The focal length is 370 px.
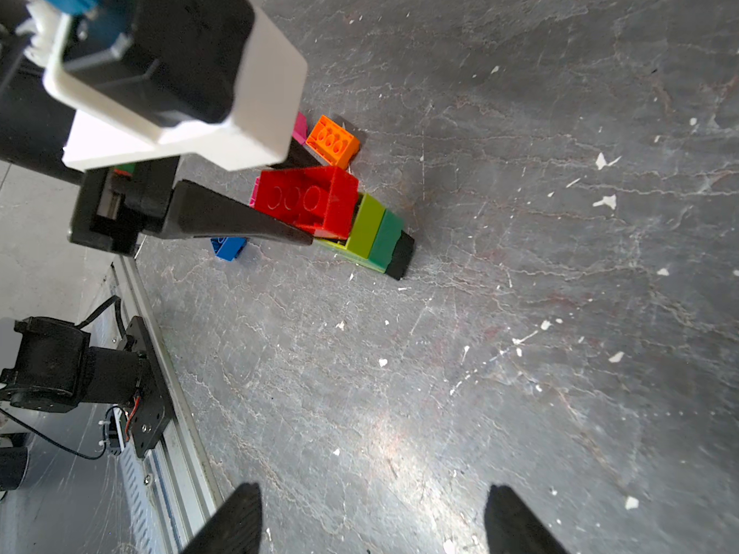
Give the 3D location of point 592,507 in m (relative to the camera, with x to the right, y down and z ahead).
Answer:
(0.108, 0.104, 0.171)

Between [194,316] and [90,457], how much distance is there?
26.5 cm

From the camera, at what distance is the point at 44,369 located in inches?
15.50

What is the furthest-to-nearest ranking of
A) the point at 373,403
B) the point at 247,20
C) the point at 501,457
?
the point at 373,403, the point at 501,457, the point at 247,20

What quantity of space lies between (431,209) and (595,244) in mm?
114

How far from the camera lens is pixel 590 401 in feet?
0.60

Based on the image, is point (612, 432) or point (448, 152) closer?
point (612, 432)

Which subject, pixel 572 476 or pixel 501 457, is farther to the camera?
pixel 501 457

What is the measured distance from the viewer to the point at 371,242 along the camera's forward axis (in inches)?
8.94

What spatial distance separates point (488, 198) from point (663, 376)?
0.14m

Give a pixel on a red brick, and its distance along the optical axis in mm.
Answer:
[310, 199], 200 mm

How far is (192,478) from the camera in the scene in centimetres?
37.3

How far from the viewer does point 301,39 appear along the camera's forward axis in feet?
1.58

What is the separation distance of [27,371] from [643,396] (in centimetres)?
52.5

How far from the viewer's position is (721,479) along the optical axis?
148 mm

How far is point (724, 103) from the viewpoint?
18.4 centimetres

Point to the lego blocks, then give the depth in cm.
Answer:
(381, 235), 23.4 cm

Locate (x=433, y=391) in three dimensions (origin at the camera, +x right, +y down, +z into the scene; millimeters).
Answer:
(42, 70, 237)

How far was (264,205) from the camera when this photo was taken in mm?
207
